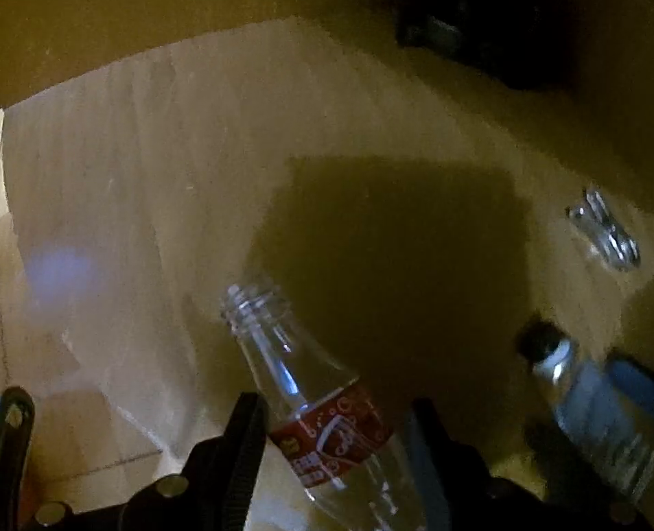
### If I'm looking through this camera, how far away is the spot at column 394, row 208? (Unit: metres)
about 0.193 metres

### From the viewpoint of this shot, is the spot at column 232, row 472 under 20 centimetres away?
yes

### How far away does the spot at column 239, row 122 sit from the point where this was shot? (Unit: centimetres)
about 20.4 centimetres

